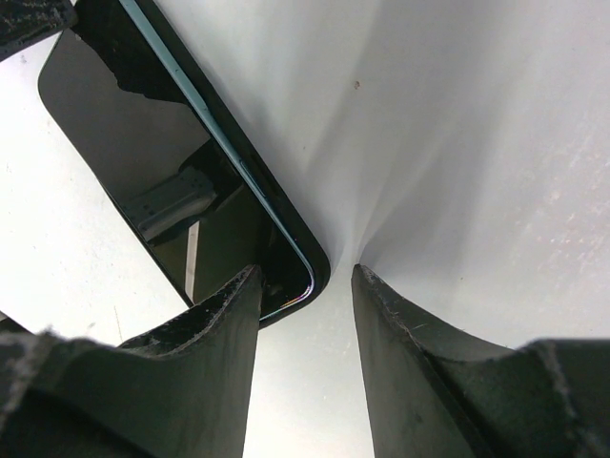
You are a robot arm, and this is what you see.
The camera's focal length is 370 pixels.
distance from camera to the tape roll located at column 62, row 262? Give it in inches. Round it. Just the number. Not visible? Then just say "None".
None
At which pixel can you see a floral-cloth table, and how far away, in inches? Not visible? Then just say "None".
None
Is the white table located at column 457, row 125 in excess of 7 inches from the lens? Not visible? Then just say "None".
no
